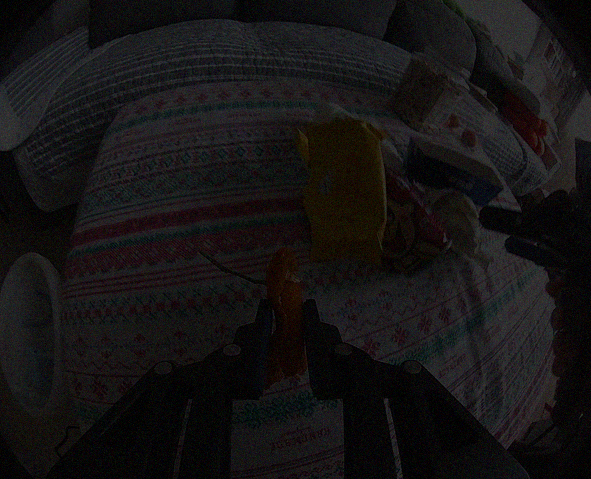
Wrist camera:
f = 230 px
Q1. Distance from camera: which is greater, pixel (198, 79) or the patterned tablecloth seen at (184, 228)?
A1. Pixel (198, 79).

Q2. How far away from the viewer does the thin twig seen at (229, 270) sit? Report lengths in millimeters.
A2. 152 millimetres.

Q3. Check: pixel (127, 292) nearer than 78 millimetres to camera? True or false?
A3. False.

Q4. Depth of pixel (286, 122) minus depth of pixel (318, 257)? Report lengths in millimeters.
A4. 70 millimetres.

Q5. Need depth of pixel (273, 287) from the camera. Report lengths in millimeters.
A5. 108 millimetres.

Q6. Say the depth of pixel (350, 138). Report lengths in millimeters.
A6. 154 millimetres.

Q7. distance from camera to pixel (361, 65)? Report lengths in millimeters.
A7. 298 millimetres.

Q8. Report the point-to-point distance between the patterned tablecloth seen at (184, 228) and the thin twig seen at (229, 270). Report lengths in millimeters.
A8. 50 millimetres.

